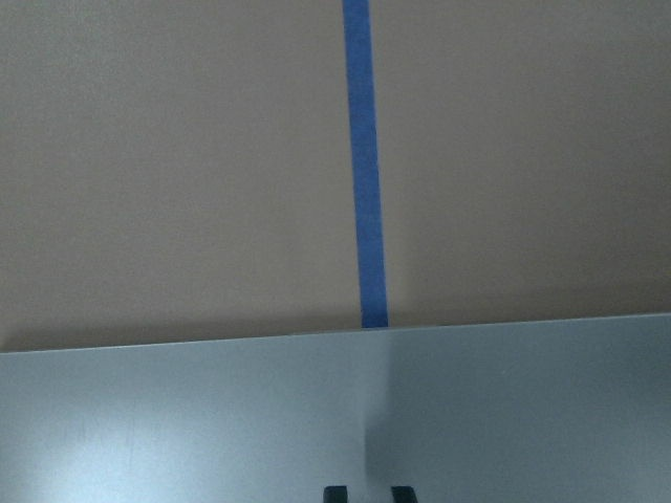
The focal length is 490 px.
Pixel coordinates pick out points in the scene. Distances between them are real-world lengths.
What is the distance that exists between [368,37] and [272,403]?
0.149 metres

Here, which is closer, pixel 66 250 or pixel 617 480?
pixel 617 480

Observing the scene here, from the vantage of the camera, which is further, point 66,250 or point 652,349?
point 66,250

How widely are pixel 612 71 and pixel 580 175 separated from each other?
4.2 cm

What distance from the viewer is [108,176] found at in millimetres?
201

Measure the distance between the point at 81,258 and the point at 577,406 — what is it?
0.204 meters

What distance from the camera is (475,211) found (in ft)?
0.626

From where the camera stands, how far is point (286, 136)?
0.196m

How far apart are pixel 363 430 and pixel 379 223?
8.0 cm

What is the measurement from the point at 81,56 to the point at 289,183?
0.338ft

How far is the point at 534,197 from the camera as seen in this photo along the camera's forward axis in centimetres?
19.0

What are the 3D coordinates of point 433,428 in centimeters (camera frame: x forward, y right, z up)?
(18.5, 3.7, -6.6)

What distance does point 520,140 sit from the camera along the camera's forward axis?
7.47 inches

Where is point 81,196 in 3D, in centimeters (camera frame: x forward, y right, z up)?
(20.1, -10.5, 2.4)

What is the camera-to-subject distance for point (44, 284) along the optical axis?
0.662 feet

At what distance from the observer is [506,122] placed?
190 mm

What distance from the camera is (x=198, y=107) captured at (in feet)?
0.650

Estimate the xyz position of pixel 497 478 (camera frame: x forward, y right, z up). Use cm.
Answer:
(18.3, 6.1, -8.5)

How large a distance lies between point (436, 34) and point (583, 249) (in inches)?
4.02

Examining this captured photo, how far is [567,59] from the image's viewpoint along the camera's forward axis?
0.620 ft

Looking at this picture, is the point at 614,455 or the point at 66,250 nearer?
the point at 614,455
